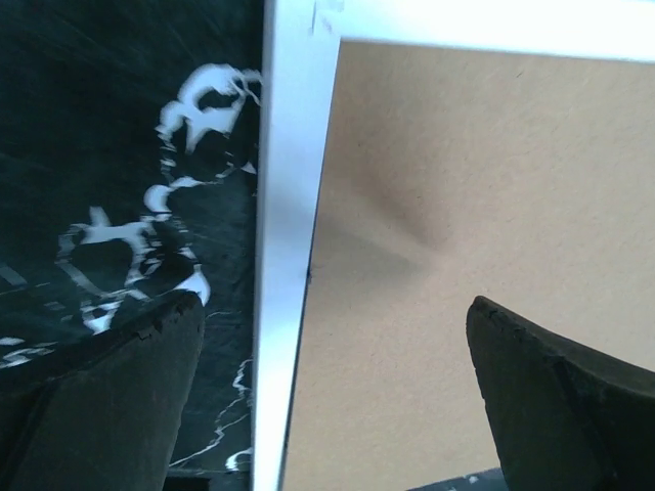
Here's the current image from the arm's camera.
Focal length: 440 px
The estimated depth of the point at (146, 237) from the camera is 0.146m.
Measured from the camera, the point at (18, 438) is 0.065m away.
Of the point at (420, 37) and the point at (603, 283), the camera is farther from the point at (603, 283).
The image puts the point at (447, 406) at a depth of 0.275m.
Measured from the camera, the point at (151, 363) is 0.109m away.
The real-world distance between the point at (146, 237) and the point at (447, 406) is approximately 0.214m.
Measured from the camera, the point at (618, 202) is 0.184m away.
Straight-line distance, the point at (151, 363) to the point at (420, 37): 0.108m.
